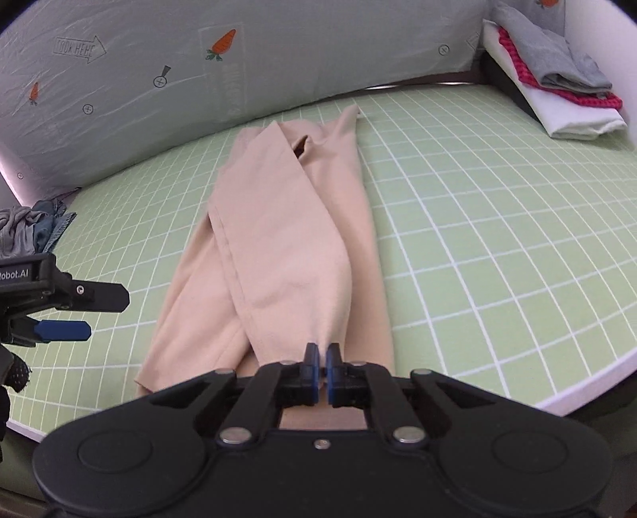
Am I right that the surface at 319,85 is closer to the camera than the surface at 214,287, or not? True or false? false
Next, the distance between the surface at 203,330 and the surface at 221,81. ~50.3 cm
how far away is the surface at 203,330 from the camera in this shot ~20.8 cm
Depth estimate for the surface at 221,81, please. ~46.4 cm
